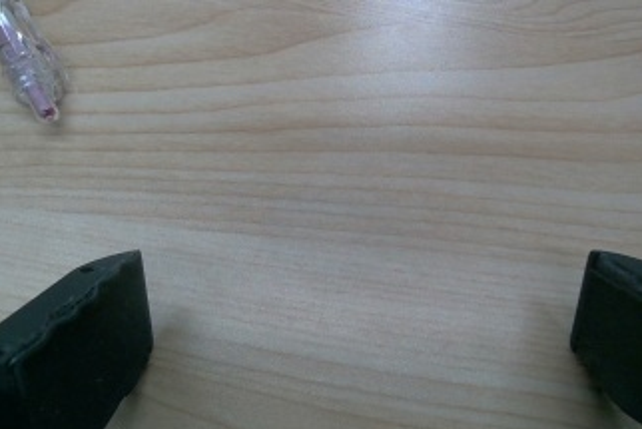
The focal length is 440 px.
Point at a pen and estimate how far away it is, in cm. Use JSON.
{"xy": [32, 68], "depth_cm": 12.4}
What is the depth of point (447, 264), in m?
0.106
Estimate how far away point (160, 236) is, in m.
0.109
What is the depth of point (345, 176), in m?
0.117
